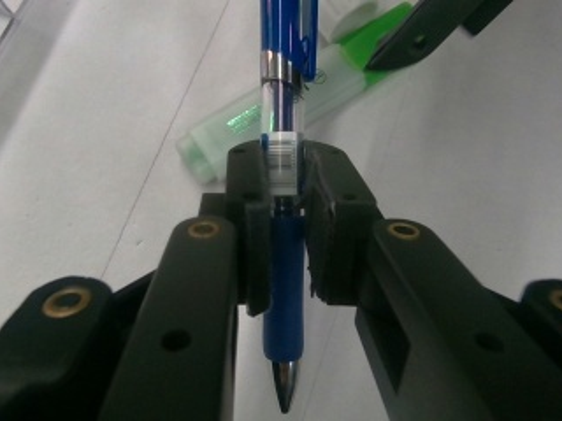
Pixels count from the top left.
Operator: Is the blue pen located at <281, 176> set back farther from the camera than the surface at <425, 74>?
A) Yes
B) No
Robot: B
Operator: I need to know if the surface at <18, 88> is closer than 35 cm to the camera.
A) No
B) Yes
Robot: B
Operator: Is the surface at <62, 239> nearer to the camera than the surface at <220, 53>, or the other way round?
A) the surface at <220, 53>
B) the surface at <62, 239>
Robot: B
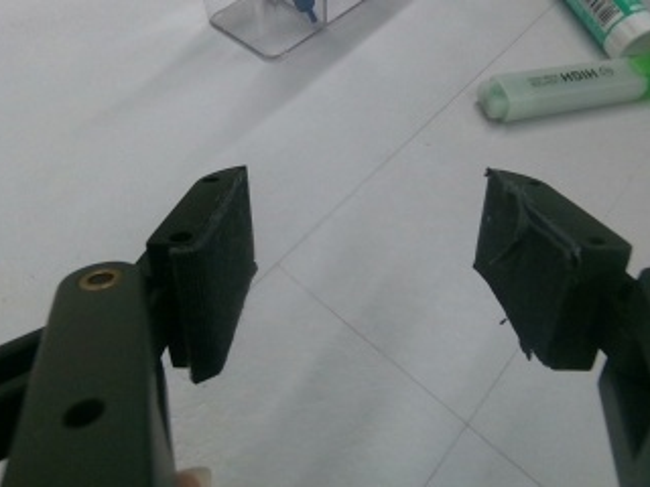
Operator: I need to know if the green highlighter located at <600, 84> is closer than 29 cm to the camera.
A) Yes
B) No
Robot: A
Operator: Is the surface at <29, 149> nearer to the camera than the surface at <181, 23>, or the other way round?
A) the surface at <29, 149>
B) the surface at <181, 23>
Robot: A
